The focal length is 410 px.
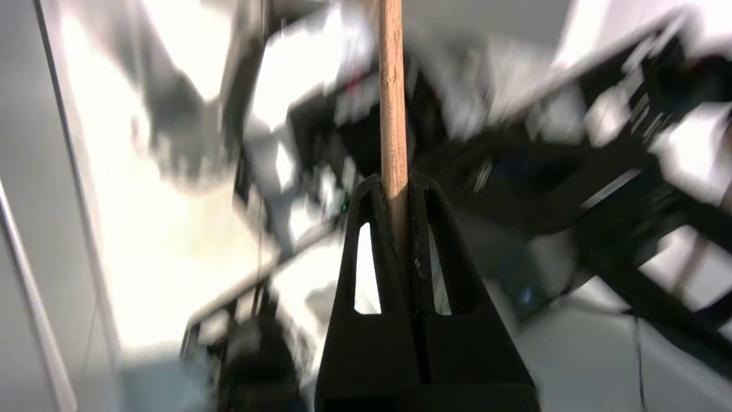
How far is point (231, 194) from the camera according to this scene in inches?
39.30

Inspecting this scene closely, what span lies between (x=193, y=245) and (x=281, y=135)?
1.557 feet

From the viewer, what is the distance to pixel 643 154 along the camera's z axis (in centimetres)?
30.2

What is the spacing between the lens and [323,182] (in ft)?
2.661

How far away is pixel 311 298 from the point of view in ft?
1.635

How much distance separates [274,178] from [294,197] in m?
0.055

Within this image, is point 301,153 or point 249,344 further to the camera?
point 301,153

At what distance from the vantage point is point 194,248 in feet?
3.367

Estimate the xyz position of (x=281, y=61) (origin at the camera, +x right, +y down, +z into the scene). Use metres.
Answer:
(-0.137, -0.232, 0.652)

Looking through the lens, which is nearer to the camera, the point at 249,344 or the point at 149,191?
the point at 249,344

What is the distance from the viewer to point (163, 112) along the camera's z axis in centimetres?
85.8

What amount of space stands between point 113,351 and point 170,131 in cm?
64.7

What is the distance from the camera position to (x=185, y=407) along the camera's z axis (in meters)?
1.268

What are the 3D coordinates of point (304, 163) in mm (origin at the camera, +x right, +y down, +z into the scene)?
(-115, -78, 761)

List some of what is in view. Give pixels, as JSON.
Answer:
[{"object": "chopstick", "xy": [392, 73]}]

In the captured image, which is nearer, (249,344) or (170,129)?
(249,344)

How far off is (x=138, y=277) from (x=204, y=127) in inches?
16.84

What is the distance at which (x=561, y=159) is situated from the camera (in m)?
0.395
